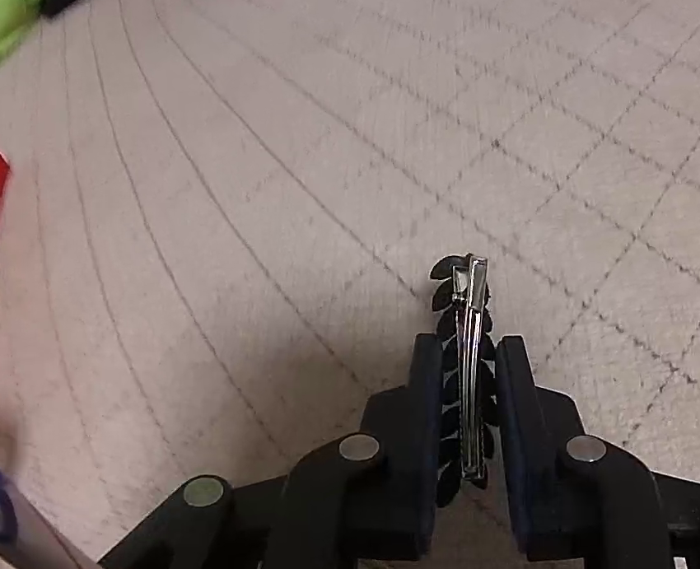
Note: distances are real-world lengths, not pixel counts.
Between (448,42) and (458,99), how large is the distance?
5.2 centimetres

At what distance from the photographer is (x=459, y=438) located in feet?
0.358

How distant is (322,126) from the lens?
9.15 inches

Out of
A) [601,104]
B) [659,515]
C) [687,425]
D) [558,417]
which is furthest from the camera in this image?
[601,104]

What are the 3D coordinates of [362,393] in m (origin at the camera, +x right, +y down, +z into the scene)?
(0.003, 0.034, 0.158)

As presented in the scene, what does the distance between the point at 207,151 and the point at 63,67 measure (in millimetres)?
285

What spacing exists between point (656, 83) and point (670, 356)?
0.136 metres

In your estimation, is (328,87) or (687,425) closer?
(687,425)

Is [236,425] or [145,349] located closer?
[236,425]

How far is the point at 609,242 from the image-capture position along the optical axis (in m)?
0.156

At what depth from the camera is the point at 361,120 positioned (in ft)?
0.743

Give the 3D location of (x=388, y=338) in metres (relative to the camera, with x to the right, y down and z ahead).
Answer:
(0.012, 0.018, 0.166)

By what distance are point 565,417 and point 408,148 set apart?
0.147m

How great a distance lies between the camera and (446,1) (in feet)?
0.888

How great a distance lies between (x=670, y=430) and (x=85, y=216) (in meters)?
0.287

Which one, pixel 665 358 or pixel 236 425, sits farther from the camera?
pixel 236 425

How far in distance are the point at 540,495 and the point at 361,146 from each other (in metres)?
0.175

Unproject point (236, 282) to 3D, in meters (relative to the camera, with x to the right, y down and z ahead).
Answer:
(-0.045, 0.000, 0.197)

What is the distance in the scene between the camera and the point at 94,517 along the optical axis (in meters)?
0.160

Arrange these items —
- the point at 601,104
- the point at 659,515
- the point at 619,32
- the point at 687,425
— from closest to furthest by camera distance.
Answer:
the point at 659,515 < the point at 687,425 < the point at 601,104 < the point at 619,32

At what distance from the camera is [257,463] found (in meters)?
0.156

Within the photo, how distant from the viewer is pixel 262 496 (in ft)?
0.264

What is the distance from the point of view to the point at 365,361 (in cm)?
16.4
